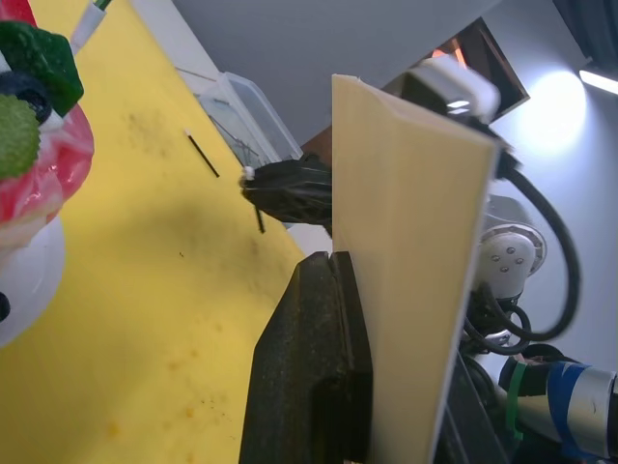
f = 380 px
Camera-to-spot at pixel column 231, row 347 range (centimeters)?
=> 25.3 cm
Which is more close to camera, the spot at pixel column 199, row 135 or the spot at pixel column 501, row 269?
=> the spot at pixel column 501, row 269
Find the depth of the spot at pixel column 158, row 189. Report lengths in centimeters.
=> 28.4 cm
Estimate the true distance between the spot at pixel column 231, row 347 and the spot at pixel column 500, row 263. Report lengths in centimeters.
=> 19.0 cm
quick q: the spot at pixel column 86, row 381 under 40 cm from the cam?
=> yes
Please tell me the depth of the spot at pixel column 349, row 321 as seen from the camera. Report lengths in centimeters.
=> 6.4 cm
